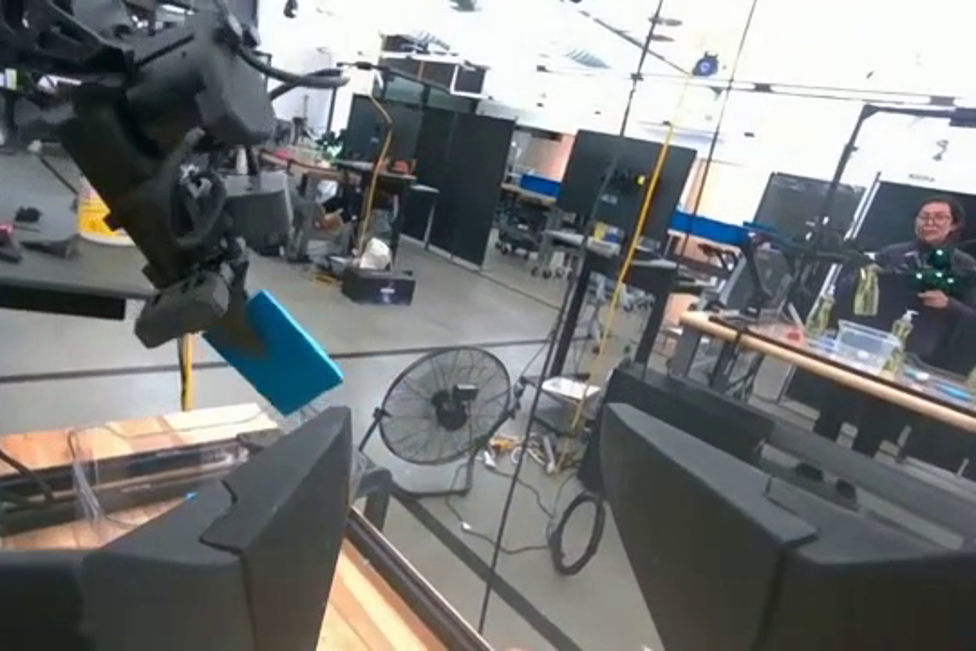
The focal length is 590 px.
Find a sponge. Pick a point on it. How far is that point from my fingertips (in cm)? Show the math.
Where the fingertips would meet: at (482, 428), depth ~ 10.9 cm
Sponge: at (291, 371), depth ~ 47.7 cm
Forward = object depth - fingertip depth = 47.7 - 10.9 = 36.8 cm
Right of the fingertips ~ -11.9 cm
Down from the fingertips ~ 1.6 cm
Straight-line distance = sqrt(forward**2 + right**2 + down**2) = sqrt(36.8**2 + (-11.9)**2 + 1.6**2) = 38.7 cm
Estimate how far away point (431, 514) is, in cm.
214.6
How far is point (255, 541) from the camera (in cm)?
6.0
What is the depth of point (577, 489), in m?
2.533
